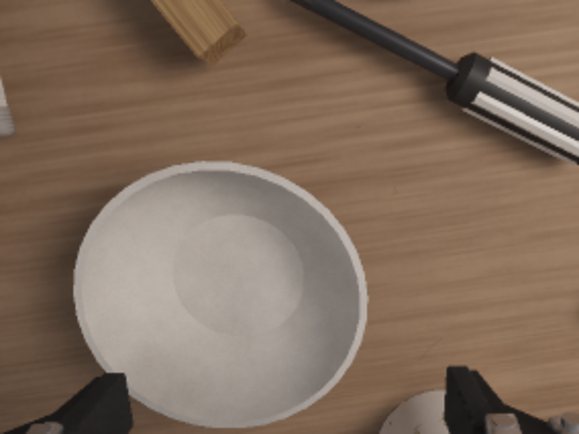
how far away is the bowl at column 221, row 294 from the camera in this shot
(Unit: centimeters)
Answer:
21.4 centimeters
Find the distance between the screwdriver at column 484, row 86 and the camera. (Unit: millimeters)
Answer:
169 millimeters
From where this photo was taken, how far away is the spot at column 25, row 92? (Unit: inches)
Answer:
8.1 inches
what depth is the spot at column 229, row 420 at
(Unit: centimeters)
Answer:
19.2 centimeters
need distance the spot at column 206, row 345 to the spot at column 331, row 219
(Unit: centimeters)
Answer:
9.5 centimeters
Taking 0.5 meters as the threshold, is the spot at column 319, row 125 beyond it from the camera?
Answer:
no
